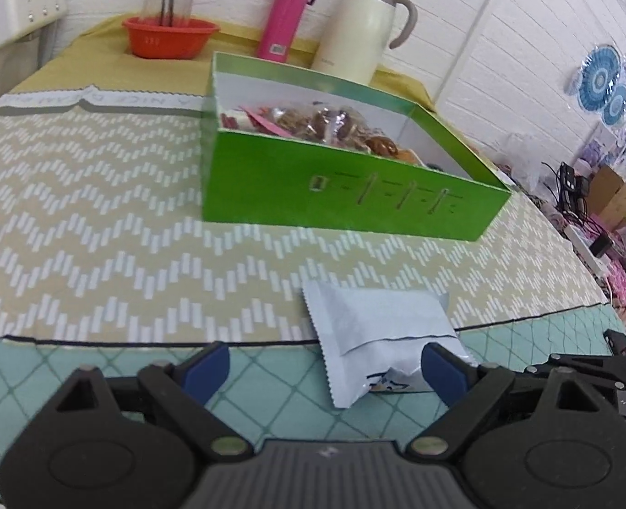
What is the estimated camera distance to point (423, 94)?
0.766 meters

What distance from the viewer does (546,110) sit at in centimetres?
90.2

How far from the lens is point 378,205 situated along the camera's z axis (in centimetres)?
25.4

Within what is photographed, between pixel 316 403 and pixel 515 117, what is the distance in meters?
1.127

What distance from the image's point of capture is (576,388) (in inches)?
2.69

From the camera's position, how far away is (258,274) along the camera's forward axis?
20.6cm

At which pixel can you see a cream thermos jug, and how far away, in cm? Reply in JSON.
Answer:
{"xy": [367, 28], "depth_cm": 54.8}

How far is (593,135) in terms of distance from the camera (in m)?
1.019

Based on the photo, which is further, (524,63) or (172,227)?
(524,63)

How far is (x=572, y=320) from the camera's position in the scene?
0.962 ft

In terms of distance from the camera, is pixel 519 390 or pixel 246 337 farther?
pixel 246 337

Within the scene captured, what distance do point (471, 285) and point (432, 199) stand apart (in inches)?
3.30

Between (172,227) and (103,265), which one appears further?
(172,227)

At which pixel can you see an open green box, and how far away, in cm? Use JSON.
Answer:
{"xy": [344, 197], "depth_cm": 23.9}

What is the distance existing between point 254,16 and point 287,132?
1.578 ft

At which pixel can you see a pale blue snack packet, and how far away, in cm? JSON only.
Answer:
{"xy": [380, 321], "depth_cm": 17.4}

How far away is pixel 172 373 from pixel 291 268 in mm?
129

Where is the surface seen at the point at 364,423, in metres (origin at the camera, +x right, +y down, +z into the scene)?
(0.025, 0.085, 0.156)

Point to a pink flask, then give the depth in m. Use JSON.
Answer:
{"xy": [286, 19], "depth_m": 0.537}

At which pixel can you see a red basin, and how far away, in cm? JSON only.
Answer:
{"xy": [170, 37], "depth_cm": 42.6}

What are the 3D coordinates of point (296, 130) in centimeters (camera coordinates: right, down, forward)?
(-1.7, -11.6, 30.4)

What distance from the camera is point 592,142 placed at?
3.435 feet
